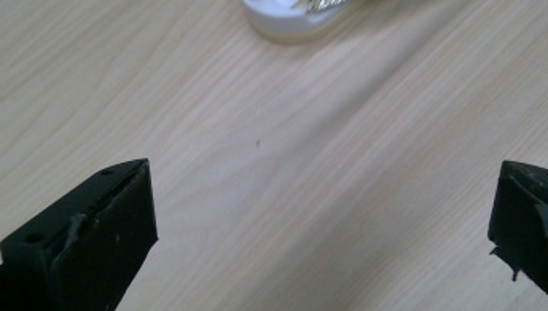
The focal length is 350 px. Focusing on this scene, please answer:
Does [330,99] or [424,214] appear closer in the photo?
[424,214]

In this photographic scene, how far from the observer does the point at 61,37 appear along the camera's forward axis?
0.825ft

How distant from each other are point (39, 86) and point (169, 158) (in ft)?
0.375

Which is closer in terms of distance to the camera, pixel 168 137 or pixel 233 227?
pixel 233 227

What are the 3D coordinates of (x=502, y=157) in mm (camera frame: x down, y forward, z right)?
(1, 176, 121)

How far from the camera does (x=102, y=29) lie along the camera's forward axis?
247 mm

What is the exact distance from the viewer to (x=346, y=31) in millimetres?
213

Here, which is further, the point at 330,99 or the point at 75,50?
the point at 75,50

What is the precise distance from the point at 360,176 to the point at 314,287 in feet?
0.208

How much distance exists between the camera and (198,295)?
0.185 metres

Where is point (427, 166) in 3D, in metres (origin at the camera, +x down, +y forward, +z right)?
(0.006, 0.182, 0.083)

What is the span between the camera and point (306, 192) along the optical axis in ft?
0.624

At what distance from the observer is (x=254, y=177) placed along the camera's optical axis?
0.648 ft

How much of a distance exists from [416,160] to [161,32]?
0.603 ft

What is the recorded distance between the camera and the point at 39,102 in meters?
0.238

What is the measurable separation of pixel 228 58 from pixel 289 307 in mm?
151

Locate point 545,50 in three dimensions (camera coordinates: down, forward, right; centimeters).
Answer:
(-6.0, 18.7, 15.4)

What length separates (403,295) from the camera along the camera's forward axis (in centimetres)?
16.8

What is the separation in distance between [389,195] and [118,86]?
0.601ft

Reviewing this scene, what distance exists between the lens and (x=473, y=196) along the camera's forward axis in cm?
17.4

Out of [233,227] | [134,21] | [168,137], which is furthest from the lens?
[134,21]

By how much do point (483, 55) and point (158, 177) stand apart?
20.3cm

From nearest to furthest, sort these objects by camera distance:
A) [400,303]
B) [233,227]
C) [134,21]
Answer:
[400,303] → [233,227] → [134,21]
